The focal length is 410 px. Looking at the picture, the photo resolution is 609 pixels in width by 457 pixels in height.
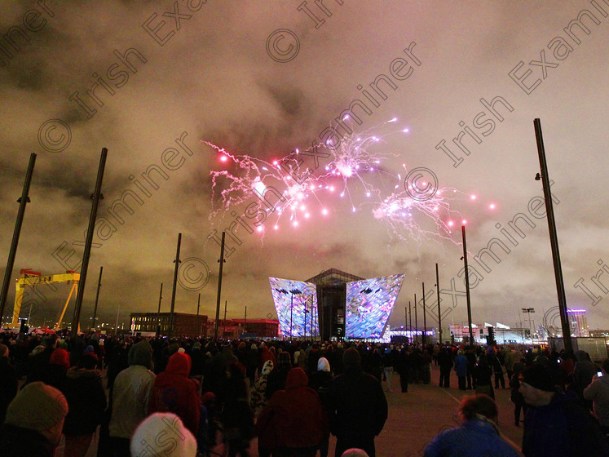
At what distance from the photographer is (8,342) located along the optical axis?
54.2 ft

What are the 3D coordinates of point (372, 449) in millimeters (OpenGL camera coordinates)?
(694, -2256, -4141)

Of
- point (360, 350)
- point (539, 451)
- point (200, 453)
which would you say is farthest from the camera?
point (360, 350)

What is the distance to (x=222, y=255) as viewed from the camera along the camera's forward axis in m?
33.1

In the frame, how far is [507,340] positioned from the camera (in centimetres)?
7120

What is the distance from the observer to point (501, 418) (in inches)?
395

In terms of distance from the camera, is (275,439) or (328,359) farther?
(328,359)

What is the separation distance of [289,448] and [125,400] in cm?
186

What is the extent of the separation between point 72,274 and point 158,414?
62137mm

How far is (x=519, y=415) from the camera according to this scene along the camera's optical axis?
9.50 metres

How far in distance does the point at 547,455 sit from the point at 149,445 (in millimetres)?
2669

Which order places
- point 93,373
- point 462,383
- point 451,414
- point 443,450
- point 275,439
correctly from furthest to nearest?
point 462,383, point 451,414, point 93,373, point 275,439, point 443,450

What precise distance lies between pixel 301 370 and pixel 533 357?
13211mm

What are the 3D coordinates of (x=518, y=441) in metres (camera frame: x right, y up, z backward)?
(4.01, -3.99, -7.50)

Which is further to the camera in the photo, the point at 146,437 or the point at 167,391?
the point at 167,391

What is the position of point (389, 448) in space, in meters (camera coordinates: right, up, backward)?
(1.45, -3.74, -6.89)

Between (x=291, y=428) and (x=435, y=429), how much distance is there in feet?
19.7

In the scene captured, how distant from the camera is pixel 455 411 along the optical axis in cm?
1066

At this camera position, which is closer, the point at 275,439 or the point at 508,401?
the point at 275,439

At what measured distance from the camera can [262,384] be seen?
20.5 feet

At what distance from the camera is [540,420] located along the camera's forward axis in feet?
9.62

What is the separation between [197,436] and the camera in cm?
476

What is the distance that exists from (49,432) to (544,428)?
349cm
